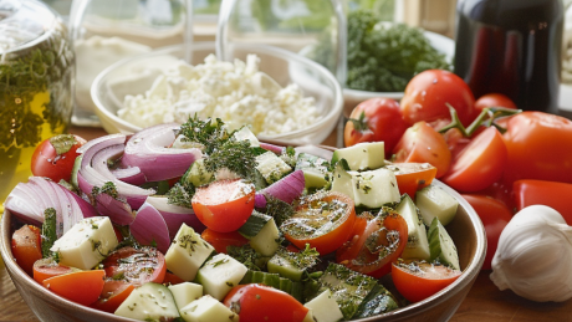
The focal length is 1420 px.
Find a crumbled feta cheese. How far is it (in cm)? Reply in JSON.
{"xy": [223, 97], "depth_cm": 100.5}
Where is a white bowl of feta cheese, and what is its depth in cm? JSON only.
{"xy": [220, 92], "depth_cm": 101.0}
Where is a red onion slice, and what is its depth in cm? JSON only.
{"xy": [45, 199], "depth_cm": 84.7}
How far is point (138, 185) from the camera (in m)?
0.865
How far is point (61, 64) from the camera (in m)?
0.961
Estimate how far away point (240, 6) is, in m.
1.068
